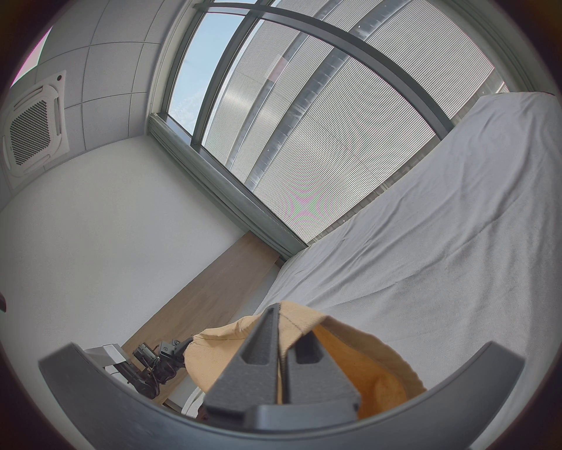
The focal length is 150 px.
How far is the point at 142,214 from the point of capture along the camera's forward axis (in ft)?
3.350

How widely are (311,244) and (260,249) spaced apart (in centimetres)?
47.1

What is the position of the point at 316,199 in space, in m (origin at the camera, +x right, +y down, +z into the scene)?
(0.287, -0.207, 1.179)

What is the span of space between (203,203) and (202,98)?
1139 millimetres

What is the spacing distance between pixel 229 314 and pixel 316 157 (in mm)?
1276

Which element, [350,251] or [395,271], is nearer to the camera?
[395,271]

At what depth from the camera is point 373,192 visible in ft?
3.113

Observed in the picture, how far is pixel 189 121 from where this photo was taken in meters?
1.413

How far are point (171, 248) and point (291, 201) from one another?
3.495 feet

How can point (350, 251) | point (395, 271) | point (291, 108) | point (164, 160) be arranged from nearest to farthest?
point (395, 271) → point (350, 251) → point (291, 108) → point (164, 160)

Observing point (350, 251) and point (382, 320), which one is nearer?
point (382, 320)

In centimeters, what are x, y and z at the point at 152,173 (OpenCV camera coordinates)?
(-138.8, -55.9, 128.2)

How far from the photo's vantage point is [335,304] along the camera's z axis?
44.4 cm

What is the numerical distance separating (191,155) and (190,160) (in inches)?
2.14

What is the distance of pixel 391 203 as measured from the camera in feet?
2.040

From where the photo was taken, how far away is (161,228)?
1.063 m

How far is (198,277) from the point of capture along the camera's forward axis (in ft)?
3.242

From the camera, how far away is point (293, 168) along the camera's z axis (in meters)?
1.154

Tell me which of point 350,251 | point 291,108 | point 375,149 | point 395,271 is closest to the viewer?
point 395,271

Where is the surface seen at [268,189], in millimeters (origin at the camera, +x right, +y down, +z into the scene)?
(-113, -327, 1347)

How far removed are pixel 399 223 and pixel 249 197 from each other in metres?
1.236

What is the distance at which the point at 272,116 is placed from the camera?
102.0 centimetres
